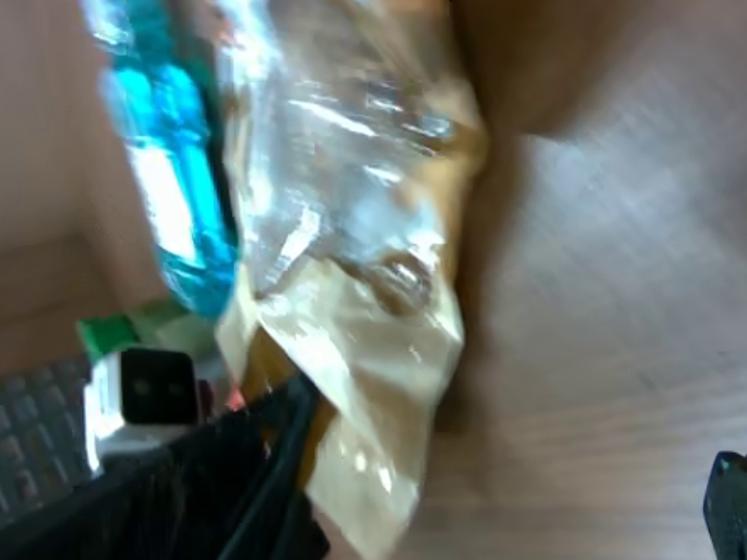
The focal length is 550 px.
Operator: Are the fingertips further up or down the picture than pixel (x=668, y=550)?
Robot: Up
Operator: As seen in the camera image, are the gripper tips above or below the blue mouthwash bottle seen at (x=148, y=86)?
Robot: Below
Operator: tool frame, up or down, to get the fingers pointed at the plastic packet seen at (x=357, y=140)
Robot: Up
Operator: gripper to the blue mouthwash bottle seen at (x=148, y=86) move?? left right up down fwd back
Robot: 14.0 centimetres left, 4.6 centimetres up, 19.6 centimetres forward
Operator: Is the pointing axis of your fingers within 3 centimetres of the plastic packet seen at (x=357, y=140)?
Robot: No
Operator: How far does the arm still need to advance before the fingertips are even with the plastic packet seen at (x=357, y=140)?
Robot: Roughly 7.9 centimetres
